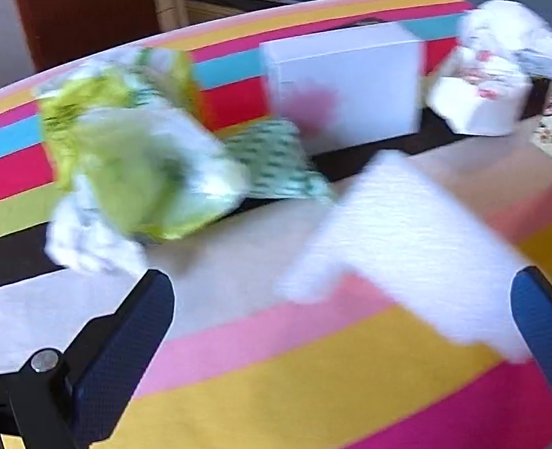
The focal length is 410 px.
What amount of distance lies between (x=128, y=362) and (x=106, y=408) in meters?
0.014

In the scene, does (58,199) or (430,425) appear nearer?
(430,425)

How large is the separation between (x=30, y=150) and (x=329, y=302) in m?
0.287

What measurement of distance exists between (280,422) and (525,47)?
0.308 m

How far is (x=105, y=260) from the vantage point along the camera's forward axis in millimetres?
181

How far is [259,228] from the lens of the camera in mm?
216

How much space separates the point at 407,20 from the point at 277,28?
0.149 m

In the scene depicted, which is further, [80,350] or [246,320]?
[246,320]

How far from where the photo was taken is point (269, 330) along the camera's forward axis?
0.173m

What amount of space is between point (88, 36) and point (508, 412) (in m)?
0.812

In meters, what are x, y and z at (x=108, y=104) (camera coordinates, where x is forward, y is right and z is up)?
(0.173, -0.079, 0.051)

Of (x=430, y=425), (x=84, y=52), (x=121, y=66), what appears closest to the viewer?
(x=430, y=425)

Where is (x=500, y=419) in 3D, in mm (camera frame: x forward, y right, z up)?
(127, 80, -78)

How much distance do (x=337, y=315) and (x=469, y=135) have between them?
15.7 centimetres

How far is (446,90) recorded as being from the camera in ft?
0.749

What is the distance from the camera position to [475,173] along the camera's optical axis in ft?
0.721

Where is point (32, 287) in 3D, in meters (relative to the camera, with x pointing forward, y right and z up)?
(0.205, -0.140, -0.041)

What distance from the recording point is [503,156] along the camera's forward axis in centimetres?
22.6

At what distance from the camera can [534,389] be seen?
0.130 metres

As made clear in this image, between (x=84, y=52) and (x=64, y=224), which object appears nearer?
(x=64, y=224)

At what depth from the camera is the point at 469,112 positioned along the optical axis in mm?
220

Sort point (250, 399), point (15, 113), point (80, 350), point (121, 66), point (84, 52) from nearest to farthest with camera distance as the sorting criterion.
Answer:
point (80, 350), point (250, 399), point (121, 66), point (15, 113), point (84, 52)

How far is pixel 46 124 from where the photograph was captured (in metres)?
0.184
